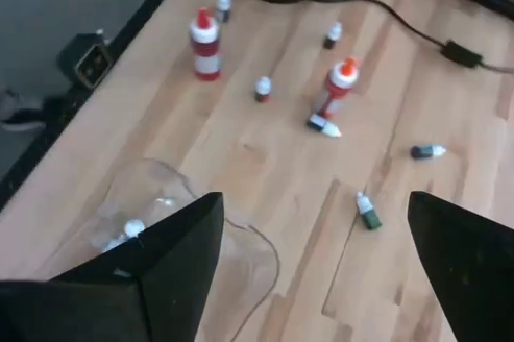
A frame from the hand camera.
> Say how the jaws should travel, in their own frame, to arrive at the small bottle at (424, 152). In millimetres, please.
Right: 167 mm, then down: 104 mm, then forward: 332 mm.
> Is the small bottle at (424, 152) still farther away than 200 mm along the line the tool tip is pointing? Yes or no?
Yes.
